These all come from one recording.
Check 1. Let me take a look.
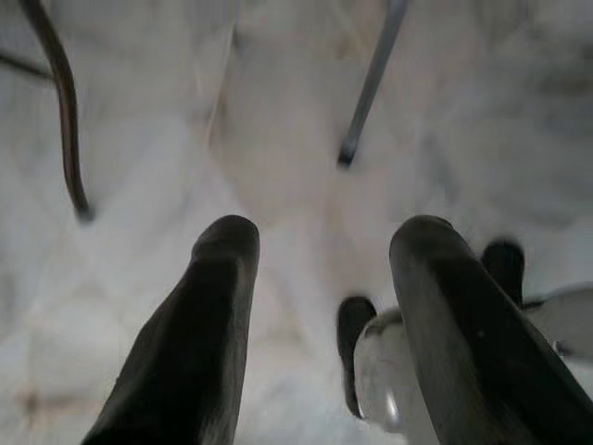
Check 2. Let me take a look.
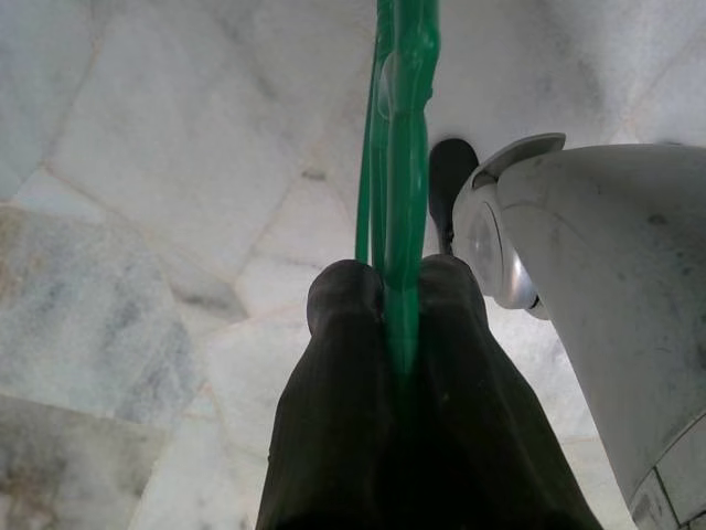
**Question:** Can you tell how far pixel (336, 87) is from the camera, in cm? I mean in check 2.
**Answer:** Somewhere near 56.3 cm.

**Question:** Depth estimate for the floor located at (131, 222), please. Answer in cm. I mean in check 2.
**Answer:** 64.0 cm, roughly.

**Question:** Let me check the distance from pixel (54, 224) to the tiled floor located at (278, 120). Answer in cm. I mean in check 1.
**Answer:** About 42.0 cm apart.

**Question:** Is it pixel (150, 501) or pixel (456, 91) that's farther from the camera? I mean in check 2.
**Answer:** Pixel (150, 501) is further away.

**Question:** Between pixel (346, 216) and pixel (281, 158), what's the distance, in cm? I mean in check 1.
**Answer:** They're about 14.3 cm apart.

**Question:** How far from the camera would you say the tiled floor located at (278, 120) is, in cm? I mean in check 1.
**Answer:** It's 60.9 cm away.

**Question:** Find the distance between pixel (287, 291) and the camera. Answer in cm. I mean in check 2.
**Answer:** Maybe 64.4 cm.

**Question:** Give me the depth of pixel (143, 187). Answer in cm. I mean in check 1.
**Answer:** Maybe 62.0 cm.

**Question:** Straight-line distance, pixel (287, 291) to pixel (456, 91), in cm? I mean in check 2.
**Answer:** The distance is about 35.3 cm.

